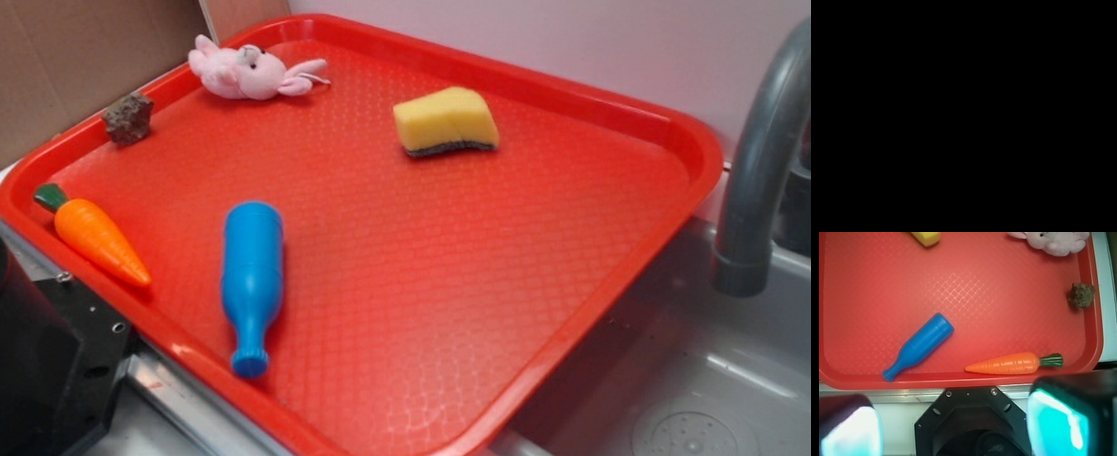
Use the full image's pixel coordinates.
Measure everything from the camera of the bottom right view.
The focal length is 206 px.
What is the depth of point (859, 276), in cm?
29.3
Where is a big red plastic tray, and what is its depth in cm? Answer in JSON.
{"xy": [861, 306], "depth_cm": 29.0}
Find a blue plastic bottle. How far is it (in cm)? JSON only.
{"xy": [919, 345], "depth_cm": 26.0}
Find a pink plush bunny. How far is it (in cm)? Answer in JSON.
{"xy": [1050, 237], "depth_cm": 27.6}
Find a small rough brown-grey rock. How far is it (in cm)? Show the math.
Location: (1082, 295)
Endpoints: (1067, 294), (1094, 298)
Apparent span = sqrt((1094 - 1067)**2 + (298 - 294)**2) = 27 px
Physical span ~ 3.5 cm
Depth = focal length * physical span / apparent span = 206 * 3.5 / 27 = 26.7 cm
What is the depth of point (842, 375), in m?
0.28
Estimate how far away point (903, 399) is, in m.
0.29
